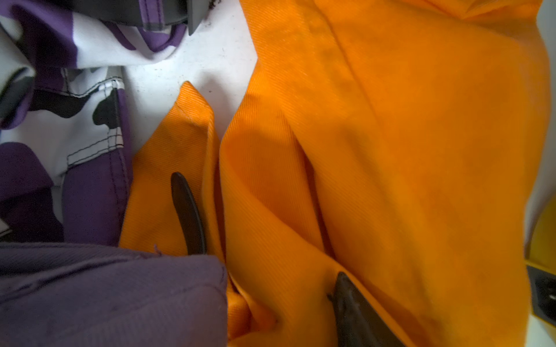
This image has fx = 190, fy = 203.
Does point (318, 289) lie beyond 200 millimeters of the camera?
No
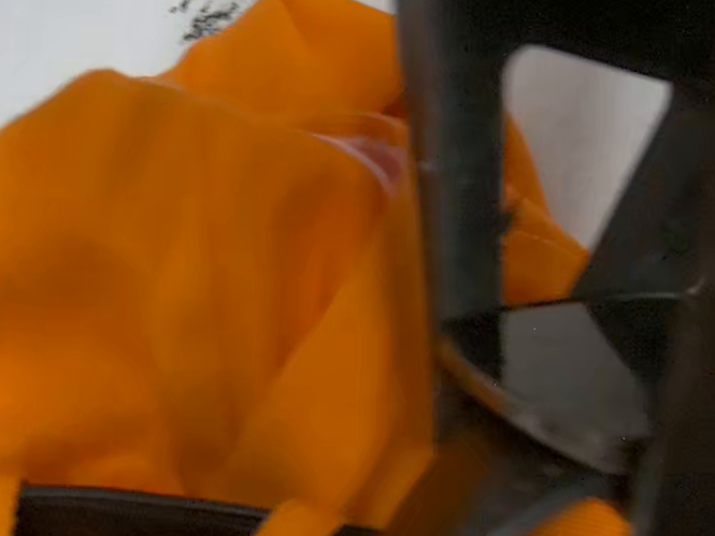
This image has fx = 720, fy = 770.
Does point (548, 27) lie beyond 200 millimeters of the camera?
No
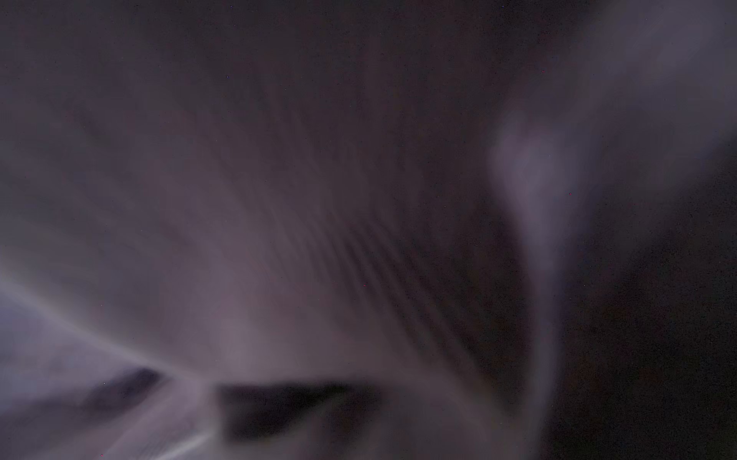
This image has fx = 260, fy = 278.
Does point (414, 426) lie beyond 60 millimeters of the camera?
Yes
